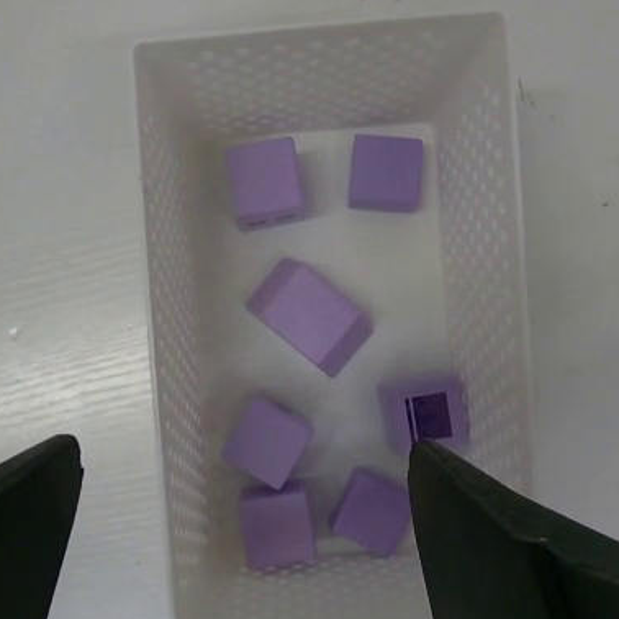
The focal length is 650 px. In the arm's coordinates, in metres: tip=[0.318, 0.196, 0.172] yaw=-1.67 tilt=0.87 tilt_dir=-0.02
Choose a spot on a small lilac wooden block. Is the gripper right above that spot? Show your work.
Small lilac wooden block: pixel (269, 441)
Spot straight below the gripper: (279, 415)
Gap right in the picture ~ -0.004 m
Gap up in the picture ~ -0.010 m
Picture right, in the arm's axes = (cos(yaw), sin(yaw)) = (cos(-1.67), sin(-1.67)) = (-0.099, -0.995)
Picture up, in the arm's axes = (-sin(yaw), cos(yaw)) = (0.995, -0.099)
Move = gap right * picture right + gap up * picture up = -0.004 * (-0.099, -0.995) + (-0.010) * (0.995, -0.099) = (-0.010, 0.005) m
Goal = tip + move = (0.318, 0.196) + (-0.010, 0.005) = (0.308, 0.201) m
Distance to move = sqrt((-0.010)**2 + 0.005**2) = 0.011 m
Lined up (within 0.02 m)? 0.011 < 0.02, so yes
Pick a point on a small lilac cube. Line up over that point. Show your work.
Small lilac cube: pixel (269, 197)
Spot straight below the gripper: (279, 415)
Gap right in the picture ~ -0.004 m
Gap up in the picture ~ 0.091 m
Picture right, in the arm's axes = (cos(yaw), sin(yaw)) = (cos(-1.67), sin(-1.67)) = (-0.099, -0.995)
Picture up, in the arm's axes = (-sin(yaw), cos(yaw)) = (0.995, -0.099)
Move = gap right * picture right + gap up * picture up = -0.004 * (-0.099, -0.995) + 0.091 * (0.995, -0.099) = (0.091, -0.005) m
Goal = tip + move = (0.318, 0.196) + (0.091, -0.005) = (0.409, 0.191) m
Distance to move = sqrt(0.091**2 + (-0.005)**2) = 0.091 m
Lined up before the move (within 0.02 m)? 0.091 >= 0.02, so no
